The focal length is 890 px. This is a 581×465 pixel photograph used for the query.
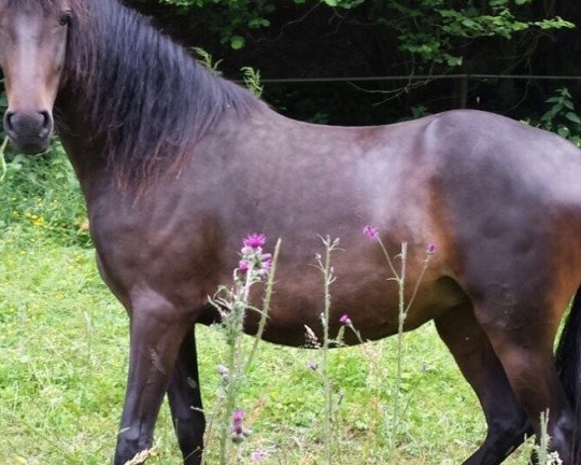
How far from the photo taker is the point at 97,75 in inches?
108

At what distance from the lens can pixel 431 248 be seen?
238cm

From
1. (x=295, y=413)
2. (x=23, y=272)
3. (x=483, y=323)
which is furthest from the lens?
(x=23, y=272)

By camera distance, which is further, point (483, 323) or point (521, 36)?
point (521, 36)

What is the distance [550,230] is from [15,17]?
166 cm

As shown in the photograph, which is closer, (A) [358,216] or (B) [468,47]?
(A) [358,216]

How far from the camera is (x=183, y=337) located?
2.75 m

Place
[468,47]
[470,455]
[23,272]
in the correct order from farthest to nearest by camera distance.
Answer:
1. [468,47]
2. [23,272]
3. [470,455]

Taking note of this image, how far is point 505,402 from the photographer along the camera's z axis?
10.1 ft

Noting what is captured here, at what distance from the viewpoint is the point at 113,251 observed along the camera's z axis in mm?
2739

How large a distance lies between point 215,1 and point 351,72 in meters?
3.38

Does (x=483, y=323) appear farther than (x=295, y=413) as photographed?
No

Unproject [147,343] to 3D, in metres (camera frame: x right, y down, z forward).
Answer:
(-0.43, 0.34, 2.68)

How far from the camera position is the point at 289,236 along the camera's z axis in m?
2.76

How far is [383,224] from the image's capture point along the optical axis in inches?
107

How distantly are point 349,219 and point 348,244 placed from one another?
0.26 ft

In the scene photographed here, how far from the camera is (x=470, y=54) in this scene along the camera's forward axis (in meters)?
9.74

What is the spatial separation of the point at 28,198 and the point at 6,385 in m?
2.97

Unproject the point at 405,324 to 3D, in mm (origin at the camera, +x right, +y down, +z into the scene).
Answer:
(377, 302, 2917)

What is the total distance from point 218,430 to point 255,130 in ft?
4.69

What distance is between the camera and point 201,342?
4543mm

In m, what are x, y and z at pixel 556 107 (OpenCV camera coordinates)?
(2.33, -1.10, 7.79)

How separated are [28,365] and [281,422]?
123cm
